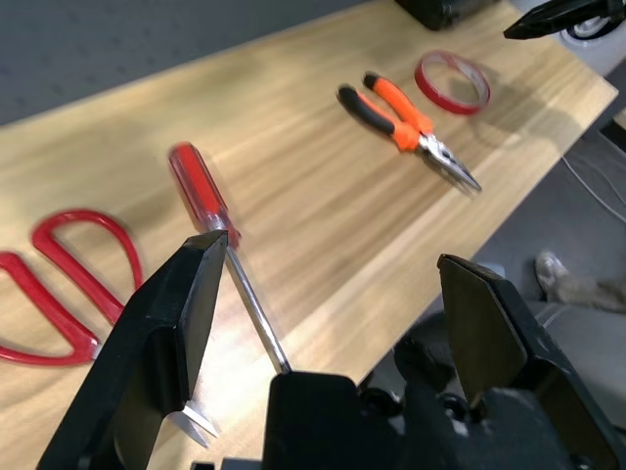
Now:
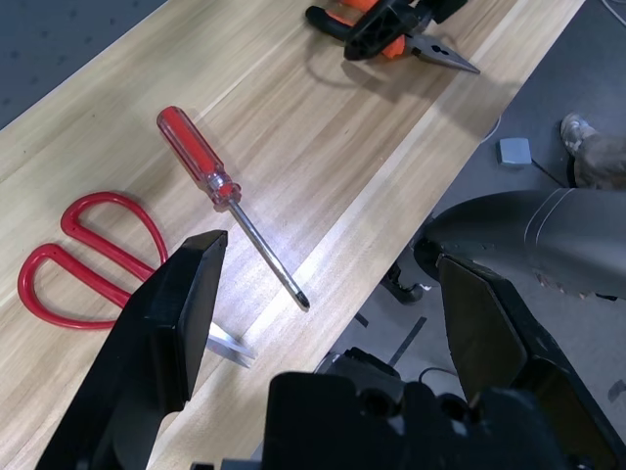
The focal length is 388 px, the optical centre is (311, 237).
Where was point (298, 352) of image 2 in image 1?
hidden
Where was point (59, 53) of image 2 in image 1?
[90, 70]
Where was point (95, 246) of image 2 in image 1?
[62, 265]
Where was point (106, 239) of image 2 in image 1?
[77, 261]
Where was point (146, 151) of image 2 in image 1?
[148, 181]
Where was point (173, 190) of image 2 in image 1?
[167, 225]
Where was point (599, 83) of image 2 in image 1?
[566, 229]
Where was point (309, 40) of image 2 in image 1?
[333, 117]
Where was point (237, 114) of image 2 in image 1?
[250, 166]
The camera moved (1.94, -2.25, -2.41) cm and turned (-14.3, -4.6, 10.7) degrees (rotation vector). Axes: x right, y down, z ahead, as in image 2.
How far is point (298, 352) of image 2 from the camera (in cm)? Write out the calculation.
In image 1: hidden, so can't triangulate
Depth ≈ 26.3 cm
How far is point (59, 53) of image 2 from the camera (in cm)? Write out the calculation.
In image 1: (90, 70)
Lens distortion: small
With the camera's turn undone = (90, 70) rotated by (14.3, 4.6, -10.7) degrees = (65, 0)
Parallax in y = 0 - 53 = -53 px
Pixels from centre = 0 - 237 = -237 px
Depth = (focal length * move down - pixels from centre * move ahead) / parallax = (388 * (-2.25) - (-237) * (-2.41)) / (-53) = (-873 - 571.17) / (-53) = -1444.17 / (-53) = 27.2 cm
